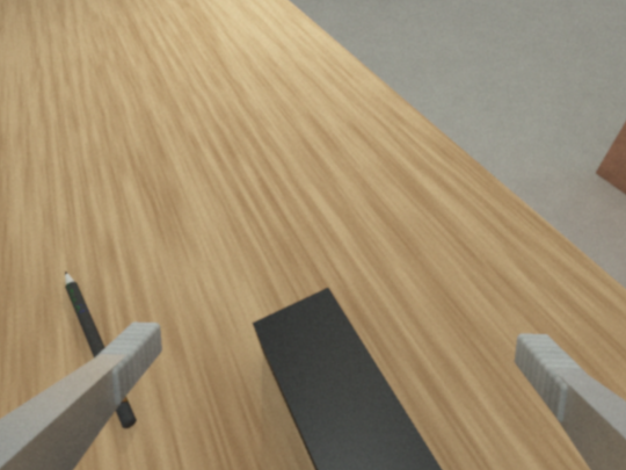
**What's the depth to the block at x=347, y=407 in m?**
roughly 0.210 meters

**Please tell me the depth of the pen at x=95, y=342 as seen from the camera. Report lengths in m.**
roughly 0.276 meters

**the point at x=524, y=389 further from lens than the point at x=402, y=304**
no

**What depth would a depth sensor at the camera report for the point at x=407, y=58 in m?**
roughly 2.125 meters

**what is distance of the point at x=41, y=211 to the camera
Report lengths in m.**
roughly 0.367 meters

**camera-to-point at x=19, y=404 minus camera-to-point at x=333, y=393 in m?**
roughly 0.048 meters

